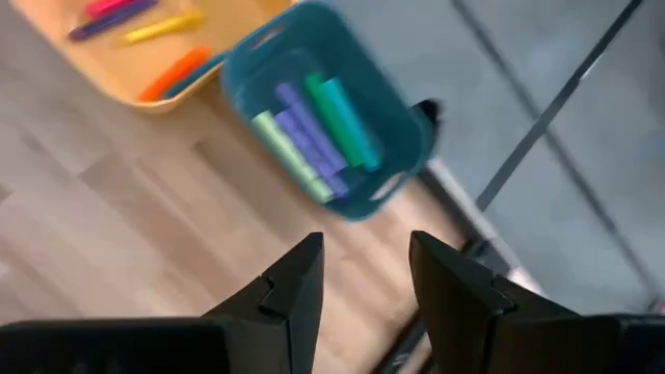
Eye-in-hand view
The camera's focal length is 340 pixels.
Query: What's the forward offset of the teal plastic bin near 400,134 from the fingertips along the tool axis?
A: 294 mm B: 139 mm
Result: A
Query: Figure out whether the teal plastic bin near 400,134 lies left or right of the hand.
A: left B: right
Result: B
